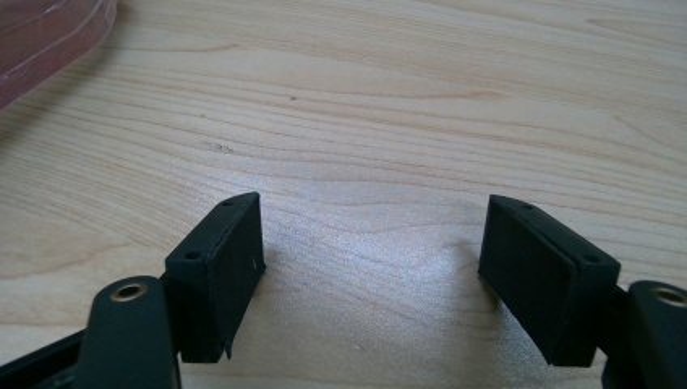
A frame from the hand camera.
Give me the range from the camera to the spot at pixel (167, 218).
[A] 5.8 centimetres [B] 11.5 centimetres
B
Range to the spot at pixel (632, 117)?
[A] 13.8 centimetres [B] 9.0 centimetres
A
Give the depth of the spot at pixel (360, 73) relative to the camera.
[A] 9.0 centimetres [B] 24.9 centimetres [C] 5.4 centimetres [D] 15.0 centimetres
D
